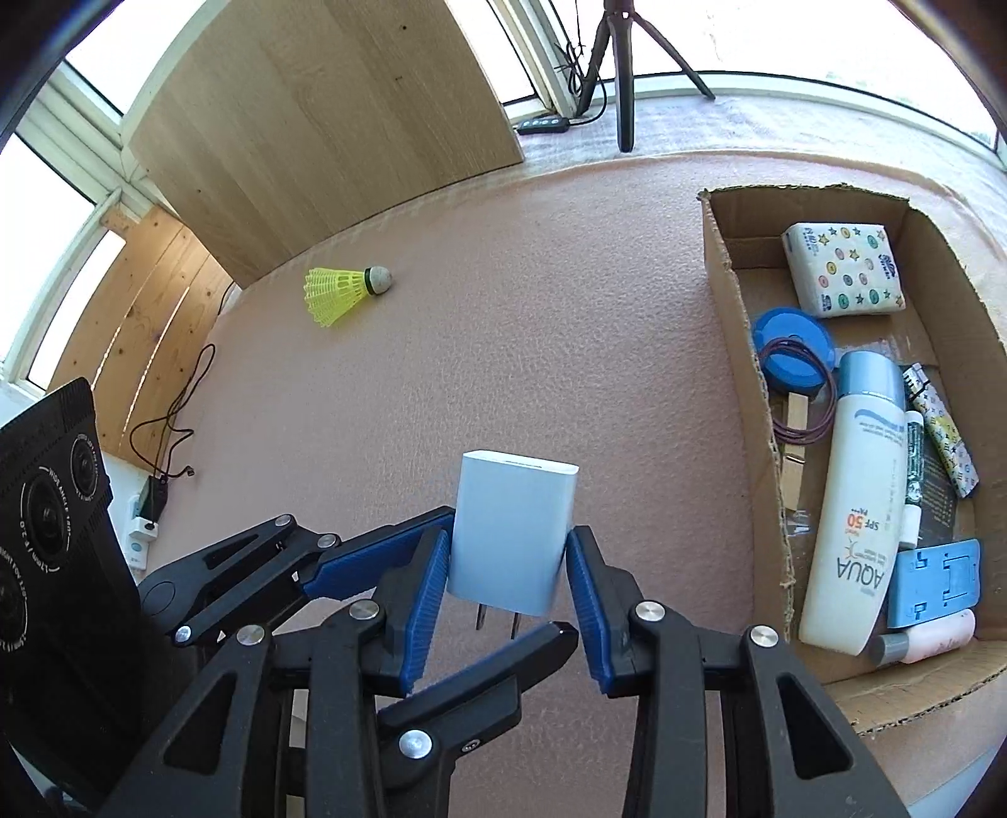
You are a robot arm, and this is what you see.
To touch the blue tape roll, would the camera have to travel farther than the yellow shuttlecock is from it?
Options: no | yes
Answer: no
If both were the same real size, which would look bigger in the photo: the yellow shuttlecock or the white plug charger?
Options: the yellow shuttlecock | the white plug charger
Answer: the white plug charger
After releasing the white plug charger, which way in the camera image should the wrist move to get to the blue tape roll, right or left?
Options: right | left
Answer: right
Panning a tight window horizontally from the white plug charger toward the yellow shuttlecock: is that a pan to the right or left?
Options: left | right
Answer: left
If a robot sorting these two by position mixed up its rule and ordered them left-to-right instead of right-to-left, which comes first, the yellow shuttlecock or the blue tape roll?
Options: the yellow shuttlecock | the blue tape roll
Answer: the yellow shuttlecock
